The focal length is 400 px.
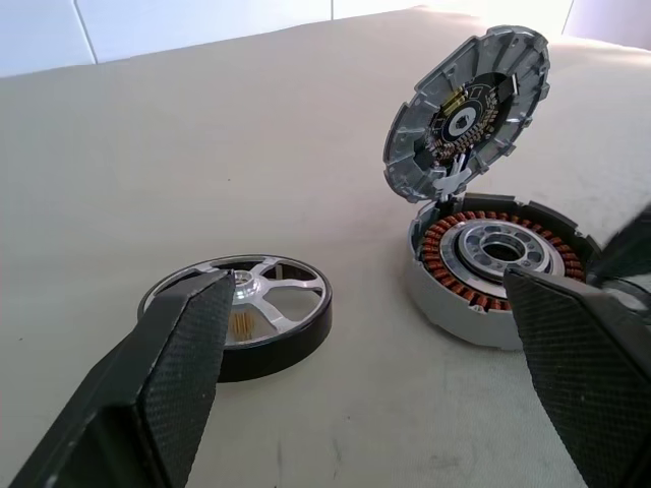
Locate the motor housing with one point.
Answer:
[497,266]

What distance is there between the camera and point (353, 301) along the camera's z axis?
0.209 m

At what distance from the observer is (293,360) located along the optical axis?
153mm

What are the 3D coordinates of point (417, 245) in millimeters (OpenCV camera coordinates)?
(48, 0, 215)

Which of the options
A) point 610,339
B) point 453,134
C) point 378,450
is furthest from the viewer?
point 453,134

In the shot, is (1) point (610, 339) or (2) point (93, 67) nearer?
(1) point (610, 339)

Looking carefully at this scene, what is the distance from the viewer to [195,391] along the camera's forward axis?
2.97 inches

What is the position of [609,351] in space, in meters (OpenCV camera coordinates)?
(0.046, 0.017, 0.064)

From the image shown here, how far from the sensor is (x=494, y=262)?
0.191 meters

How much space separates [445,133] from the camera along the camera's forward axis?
7.43 inches

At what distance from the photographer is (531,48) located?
16.4 centimetres

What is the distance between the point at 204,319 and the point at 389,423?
10.7 cm

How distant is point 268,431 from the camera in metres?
0.155

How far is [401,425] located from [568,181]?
0.239 meters

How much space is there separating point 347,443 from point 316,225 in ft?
0.451

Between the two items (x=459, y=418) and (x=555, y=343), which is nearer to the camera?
(x=555, y=343)

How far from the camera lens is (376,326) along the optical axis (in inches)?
7.73

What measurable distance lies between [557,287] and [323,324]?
99mm
